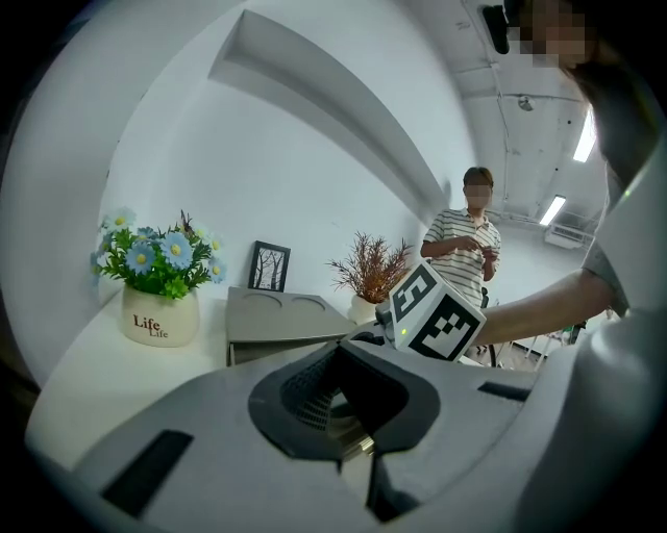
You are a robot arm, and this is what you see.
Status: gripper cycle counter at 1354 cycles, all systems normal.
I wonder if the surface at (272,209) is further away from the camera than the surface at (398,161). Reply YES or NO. NO.
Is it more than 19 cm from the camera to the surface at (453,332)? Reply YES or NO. NO.
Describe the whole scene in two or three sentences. A wide-angle gripper camera looks out over a white surface in a white room, with dark gripper jaws in the foreground. Potted blue flowers, a framed picture, a grey box-like object and a reddish-brown plant are arranged in front of the wall. On the right, a person's arm reaches toward a white cube with black marker patterns, while another person stands in the background.
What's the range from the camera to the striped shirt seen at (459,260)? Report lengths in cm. Roughly 76.1 cm.
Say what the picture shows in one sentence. It shows a fisheye view from a gripper of a white room with potted plants, a small framed picture, a cube with black-and-white markers and two people.
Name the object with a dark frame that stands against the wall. It is a small framed picture of bare trees.
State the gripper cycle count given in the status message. 1354 cycles
